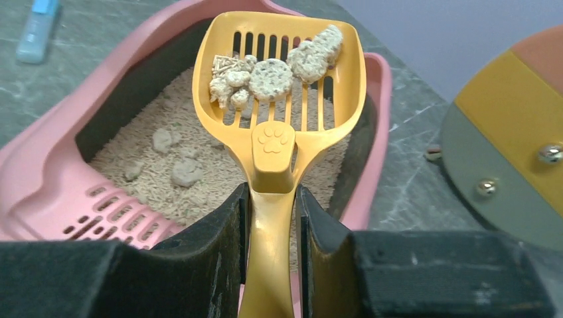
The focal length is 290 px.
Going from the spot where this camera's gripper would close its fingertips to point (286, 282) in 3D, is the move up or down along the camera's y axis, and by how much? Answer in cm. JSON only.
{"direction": "down", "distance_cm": 3.1}

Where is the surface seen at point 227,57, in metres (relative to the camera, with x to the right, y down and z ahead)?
(-0.040, -0.068, 0.193)

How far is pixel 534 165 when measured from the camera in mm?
310

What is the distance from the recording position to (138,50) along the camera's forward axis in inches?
9.28

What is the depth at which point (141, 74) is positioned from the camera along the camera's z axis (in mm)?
292

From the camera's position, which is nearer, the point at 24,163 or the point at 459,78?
the point at 24,163

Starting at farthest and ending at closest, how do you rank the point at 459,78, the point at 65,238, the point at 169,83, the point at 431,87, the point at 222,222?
the point at 431,87, the point at 459,78, the point at 169,83, the point at 65,238, the point at 222,222

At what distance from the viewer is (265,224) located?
126 millimetres

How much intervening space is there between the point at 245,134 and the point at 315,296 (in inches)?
3.80

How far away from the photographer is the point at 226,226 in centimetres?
9.1

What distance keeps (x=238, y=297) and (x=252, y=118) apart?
0.104 metres

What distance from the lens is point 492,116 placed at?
1.085 feet

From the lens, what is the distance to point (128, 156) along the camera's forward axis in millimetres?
284

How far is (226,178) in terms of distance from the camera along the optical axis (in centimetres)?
30.5

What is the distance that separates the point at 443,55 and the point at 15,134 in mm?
621

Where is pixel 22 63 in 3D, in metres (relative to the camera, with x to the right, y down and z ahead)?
(-0.298, -0.106, 0.322)

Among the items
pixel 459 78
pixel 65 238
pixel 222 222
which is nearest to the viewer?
pixel 222 222

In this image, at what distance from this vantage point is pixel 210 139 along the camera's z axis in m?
0.315

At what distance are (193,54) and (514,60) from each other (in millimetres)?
364

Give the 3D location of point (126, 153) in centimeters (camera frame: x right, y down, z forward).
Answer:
(-15.9, -0.4, 28.5)

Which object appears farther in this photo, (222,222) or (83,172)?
(83,172)

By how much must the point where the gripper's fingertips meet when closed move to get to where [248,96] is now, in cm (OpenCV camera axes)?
(-1.9, -5.9, 4.0)

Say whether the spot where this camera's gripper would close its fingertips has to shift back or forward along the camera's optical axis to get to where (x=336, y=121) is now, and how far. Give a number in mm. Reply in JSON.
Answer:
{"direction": "forward", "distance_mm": 35}

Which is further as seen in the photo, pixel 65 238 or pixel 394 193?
pixel 394 193

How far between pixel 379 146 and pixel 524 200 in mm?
211

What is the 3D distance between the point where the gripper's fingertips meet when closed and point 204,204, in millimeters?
153

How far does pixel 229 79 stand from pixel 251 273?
12.0 cm
